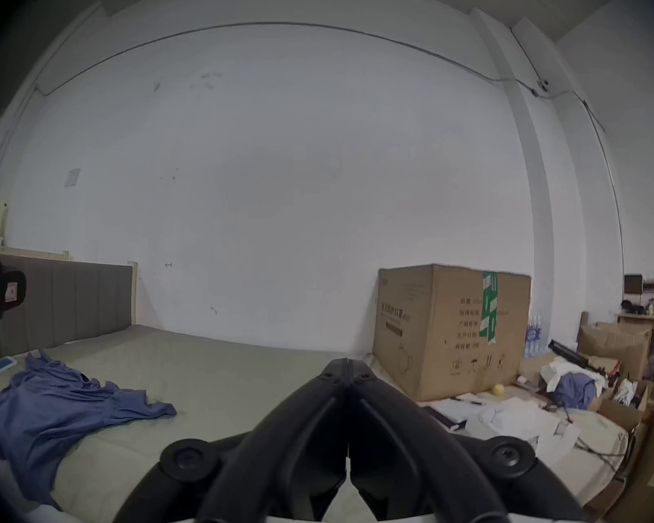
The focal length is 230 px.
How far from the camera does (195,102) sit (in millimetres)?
1260

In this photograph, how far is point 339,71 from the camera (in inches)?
54.68

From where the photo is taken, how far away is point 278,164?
1295mm

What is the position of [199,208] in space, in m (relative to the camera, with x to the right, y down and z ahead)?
(-0.765, -0.312, 1.230)

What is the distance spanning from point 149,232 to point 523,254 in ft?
9.22

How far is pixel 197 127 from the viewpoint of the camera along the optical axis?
1.25 meters

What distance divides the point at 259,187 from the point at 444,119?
4.944 ft

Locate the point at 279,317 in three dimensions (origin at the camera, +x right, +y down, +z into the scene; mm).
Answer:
(-267, 305, 1241)

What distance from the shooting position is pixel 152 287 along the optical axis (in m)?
1.17

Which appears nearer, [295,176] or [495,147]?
[295,176]

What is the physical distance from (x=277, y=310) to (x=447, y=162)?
152.3 centimetres

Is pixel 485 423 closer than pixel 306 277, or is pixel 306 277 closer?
pixel 485 423

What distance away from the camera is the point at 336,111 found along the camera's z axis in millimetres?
1359

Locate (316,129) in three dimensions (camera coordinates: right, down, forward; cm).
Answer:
(-7.9, -84.3, 133.4)

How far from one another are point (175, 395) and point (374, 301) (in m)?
1.09

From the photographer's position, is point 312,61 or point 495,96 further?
point 495,96

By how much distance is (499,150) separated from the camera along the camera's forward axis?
5.030 feet

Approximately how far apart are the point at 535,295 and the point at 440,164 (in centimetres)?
144.5

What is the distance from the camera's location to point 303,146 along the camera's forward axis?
1318 mm

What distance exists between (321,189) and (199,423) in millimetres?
1237

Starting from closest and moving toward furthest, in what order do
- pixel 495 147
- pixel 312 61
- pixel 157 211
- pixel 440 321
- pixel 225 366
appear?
pixel 440 321 → pixel 225 366 → pixel 157 211 → pixel 312 61 → pixel 495 147

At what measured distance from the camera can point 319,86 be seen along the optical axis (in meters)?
1.36

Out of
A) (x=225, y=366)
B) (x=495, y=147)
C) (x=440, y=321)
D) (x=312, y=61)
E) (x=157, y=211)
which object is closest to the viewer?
(x=440, y=321)
